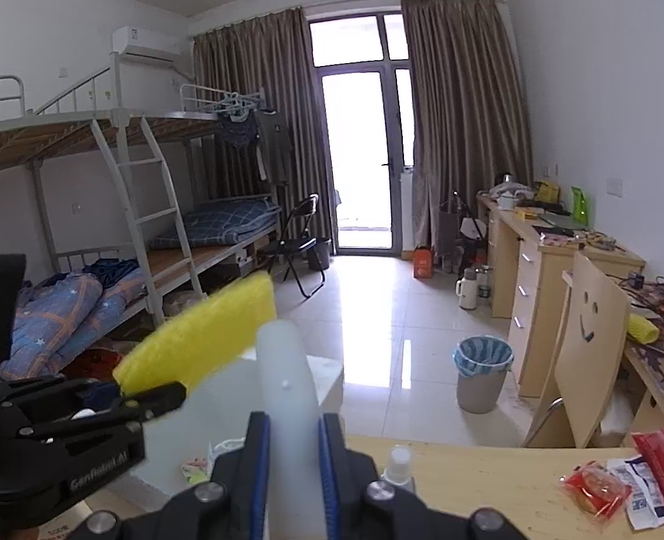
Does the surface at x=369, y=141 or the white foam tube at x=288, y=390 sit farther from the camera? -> The surface at x=369, y=141
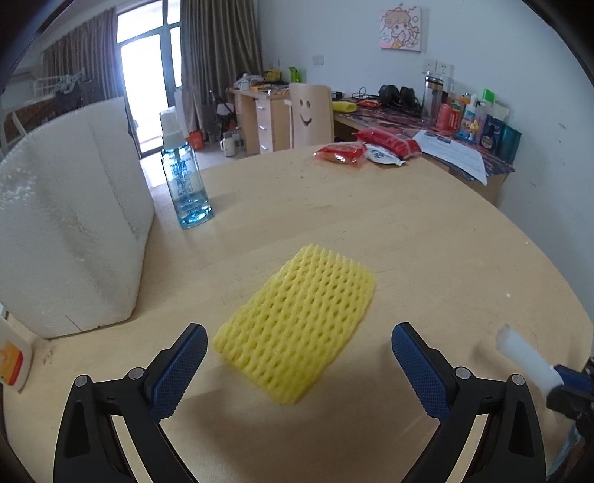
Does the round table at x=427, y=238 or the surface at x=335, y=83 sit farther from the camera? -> The surface at x=335, y=83
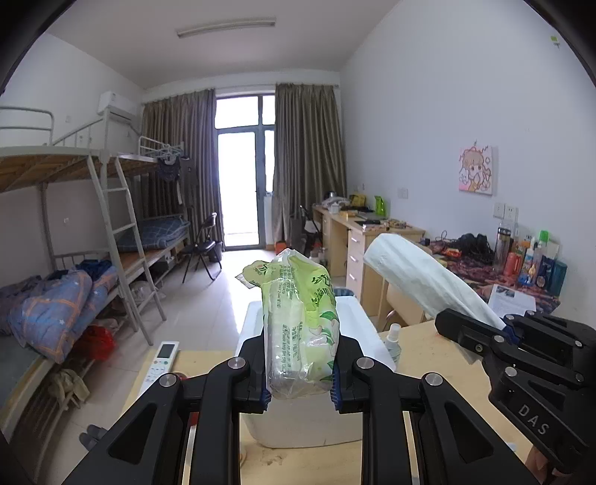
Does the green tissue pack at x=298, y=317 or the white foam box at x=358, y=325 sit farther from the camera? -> The white foam box
